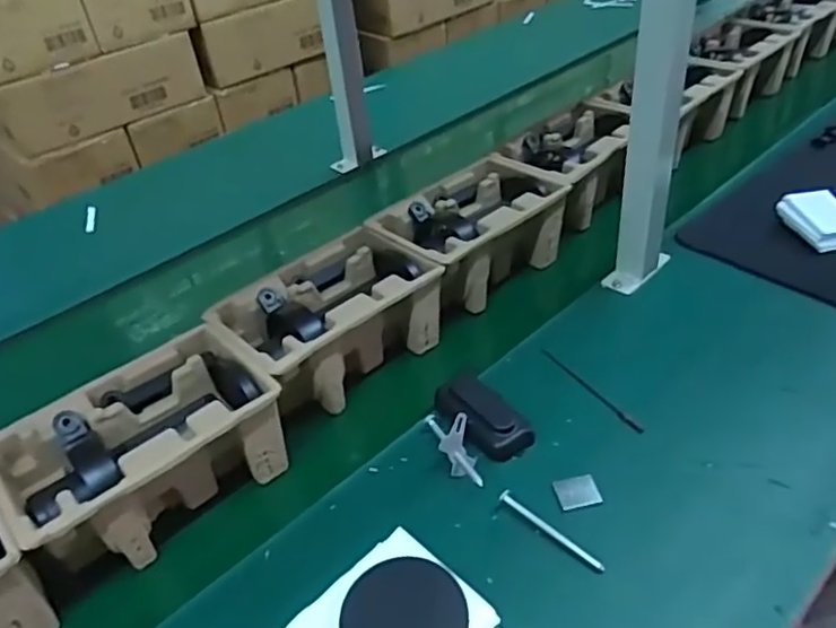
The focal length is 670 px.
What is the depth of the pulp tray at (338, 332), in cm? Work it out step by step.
Opposite edges: (267, 373), (430, 260)
Actual size: about 21.6 cm
Size in pixels = sqrt((430 - 267)^2 + (373 - 260)^2) = 198 px
Depth = focal length * actual size / size in pixels = 670 * 21.6 / 198 = 73.1 cm
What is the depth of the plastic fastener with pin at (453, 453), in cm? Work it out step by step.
Opposite edges: (460, 412), (479, 487)
Actual size: about 7.1 cm
Size in pixels = sqrt((479 - 460)^2 + (487 - 412)^2) = 77 px
Depth = focal length * actual size / size in pixels = 670 * 7.1 / 77 = 61.8 cm
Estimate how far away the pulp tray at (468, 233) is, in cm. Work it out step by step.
Opposite edges: (367, 223), (570, 187)
Actual size: about 26.0 cm
Size in pixels = sqrt((570 - 367)^2 + (223 - 187)^2) = 206 px
Depth = focal length * actual size / size in pixels = 670 * 26.0 / 206 = 84.6 cm
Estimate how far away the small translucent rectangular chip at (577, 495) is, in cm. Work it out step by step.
Opposite edges: (556, 497), (598, 488)
Actual size: about 3.8 cm
Size in pixels = sqrt((598 - 556)^2 + (497 - 488)^2) = 43 px
Depth = focal length * actual size / size in pixels = 670 * 3.8 / 43 = 59.2 cm
